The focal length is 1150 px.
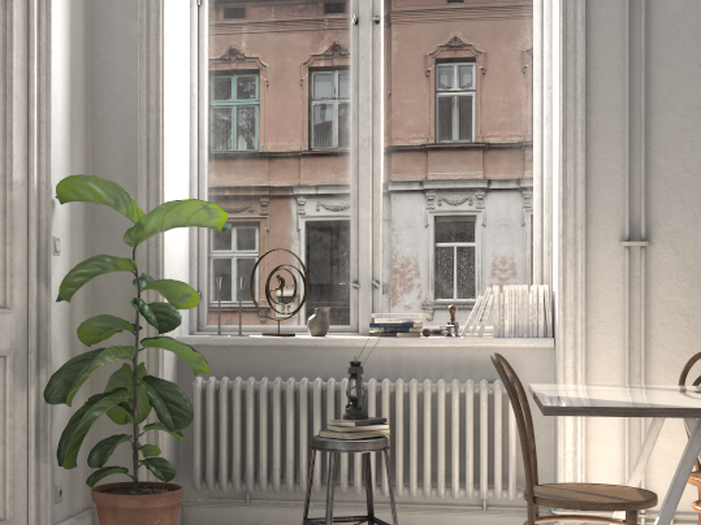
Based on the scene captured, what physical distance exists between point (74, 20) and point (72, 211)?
87 centimetres

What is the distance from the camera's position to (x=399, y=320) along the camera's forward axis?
17.8 ft

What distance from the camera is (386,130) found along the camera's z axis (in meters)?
5.75

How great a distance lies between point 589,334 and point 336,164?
1.53 metres

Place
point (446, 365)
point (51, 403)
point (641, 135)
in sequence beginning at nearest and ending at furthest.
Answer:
point (51, 403)
point (641, 135)
point (446, 365)

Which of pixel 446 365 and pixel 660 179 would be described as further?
pixel 446 365

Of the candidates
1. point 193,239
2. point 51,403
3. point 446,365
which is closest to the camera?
point 51,403

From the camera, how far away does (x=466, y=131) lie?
5704 millimetres

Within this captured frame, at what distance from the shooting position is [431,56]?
574cm

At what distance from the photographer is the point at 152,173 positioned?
5340mm

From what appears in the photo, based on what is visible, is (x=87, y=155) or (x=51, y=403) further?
(x=87, y=155)

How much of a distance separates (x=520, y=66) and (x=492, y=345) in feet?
4.53

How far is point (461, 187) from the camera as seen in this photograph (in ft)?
18.7

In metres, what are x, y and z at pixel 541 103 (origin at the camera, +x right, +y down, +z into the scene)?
(0.91, -0.76, 5.65)

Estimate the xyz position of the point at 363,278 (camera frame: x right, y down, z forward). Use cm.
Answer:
(6, 8, 568)

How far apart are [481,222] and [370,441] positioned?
1396 millimetres

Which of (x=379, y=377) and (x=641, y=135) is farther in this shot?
(x=379, y=377)

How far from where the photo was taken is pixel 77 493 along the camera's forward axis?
5.16 m

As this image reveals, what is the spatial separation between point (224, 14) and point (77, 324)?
1.78 meters

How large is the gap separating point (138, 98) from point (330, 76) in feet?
3.32

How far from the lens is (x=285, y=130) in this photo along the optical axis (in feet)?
19.0

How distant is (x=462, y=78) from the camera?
572 centimetres

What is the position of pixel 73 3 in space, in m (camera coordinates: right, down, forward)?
(-1.25, -1.17, 5.20)
